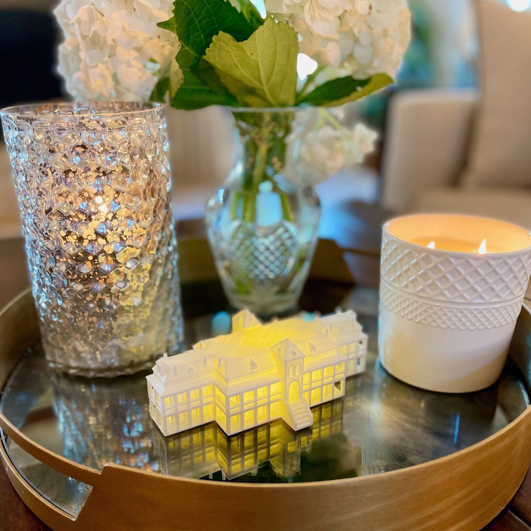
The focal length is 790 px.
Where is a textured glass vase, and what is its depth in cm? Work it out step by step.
Pixel: (263, 217)
Endpoints: (263, 315), (265, 109)
Size in the image = √((265 - 263)² + (315 - 109)²) = 206 px
Physical size ≈ 18.3 cm
Distance from the camera = focal length × physical size / size in the image = 790 × 18.3 / 206 = 70.2 cm
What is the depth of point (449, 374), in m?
0.575
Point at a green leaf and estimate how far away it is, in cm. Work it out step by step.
Pixel: (345, 89)
Endpoints: (299, 102), (392, 79)
Size in the image = √((392 - 299)² + (102 - 79)²) = 96 px
Physical size ≈ 7.7 cm
Distance from the camera = focal length × physical size / size in the image = 790 × 7.7 / 96 = 63.4 cm
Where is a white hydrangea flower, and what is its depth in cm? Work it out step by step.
Pixel: (330, 151)
Endpoints: (293, 167), (375, 131)
Size in the image = √((375 - 293)² + (167 - 131)²) = 90 px
Physical size ≈ 7.9 cm
Distance from the camera = focal length × physical size / size in the image = 790 × 7.9 / 90 = 69.3 cm
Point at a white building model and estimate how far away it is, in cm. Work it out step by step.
Pixel: (258, 373)
Endpoints: (149, 402), (366, 343)
Size in the image = √((366 - 149)² + (402 - 343)²) = 225 px
Physical size ≈ 15.2 cm
Distance from the camera = focal length × physical size / size in the image = 790 × 15.2 / 225 = 53.4 cm
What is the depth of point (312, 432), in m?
0.544
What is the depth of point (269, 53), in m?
0.564
